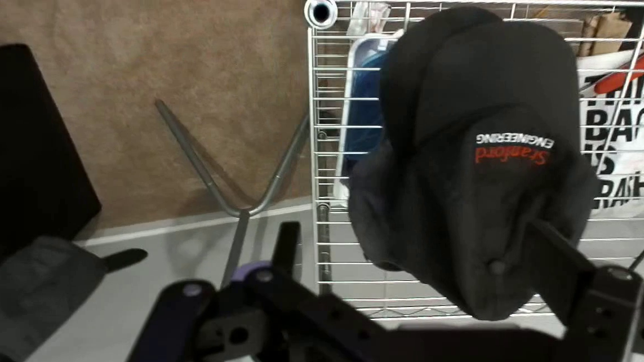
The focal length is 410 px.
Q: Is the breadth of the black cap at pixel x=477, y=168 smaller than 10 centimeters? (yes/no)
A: No.
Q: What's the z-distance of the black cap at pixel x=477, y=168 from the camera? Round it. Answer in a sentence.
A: From the lens, the black cap at pixel x=477, y=168 is about 0.35 meters away.
